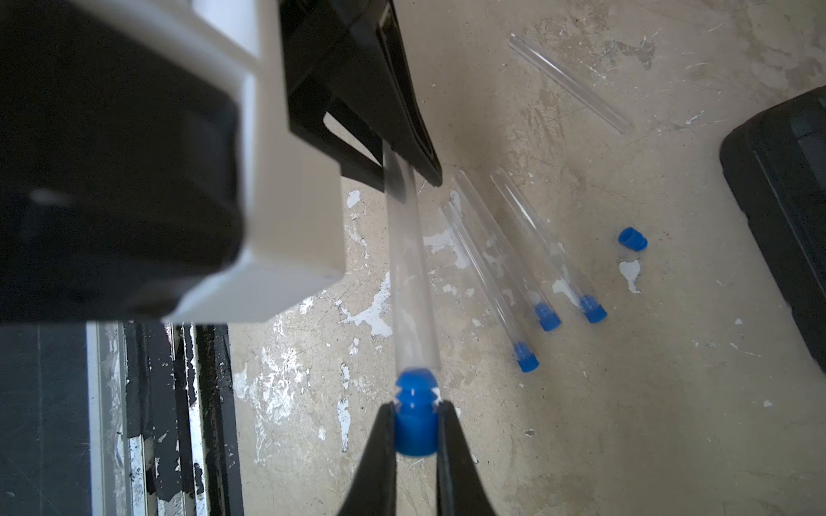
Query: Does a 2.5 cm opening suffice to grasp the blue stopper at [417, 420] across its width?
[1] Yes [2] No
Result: 1
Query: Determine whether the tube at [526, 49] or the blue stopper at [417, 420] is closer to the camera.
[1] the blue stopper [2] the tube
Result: 1
